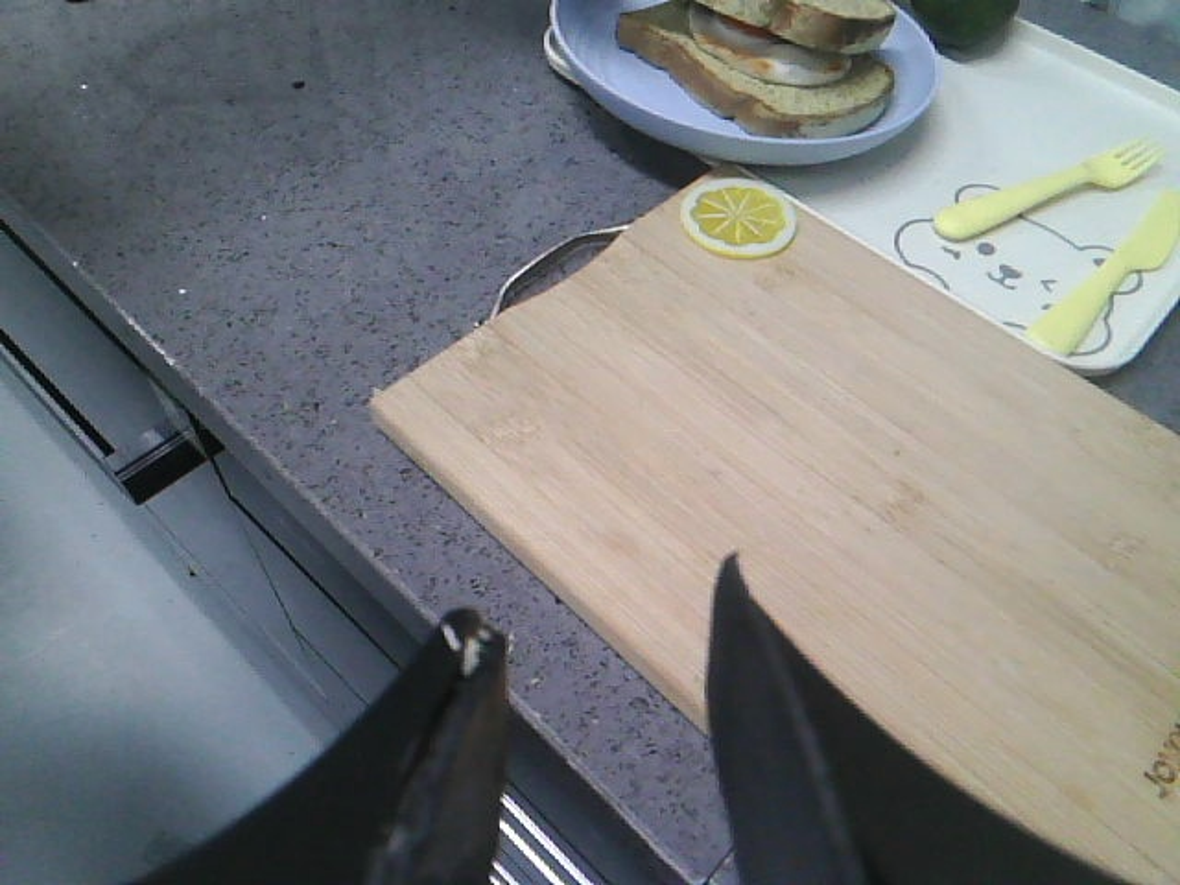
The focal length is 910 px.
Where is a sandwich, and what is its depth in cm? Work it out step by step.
Pixel: (788, 69)
Endpoints: (664, 69), (889, 69)
Apparent span = 889 − 664 = 225 px
Physical span ≈ 12.8 cm
Distance from the camera = focal length × physical span ÷ apparent span = 910 × 12.8 ÷ 225 = 51.8 cm
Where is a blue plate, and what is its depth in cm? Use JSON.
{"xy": [609, 69], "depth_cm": 53.5}
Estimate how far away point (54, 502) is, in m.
1.24
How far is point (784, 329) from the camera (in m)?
0.42
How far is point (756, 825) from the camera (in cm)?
9.0
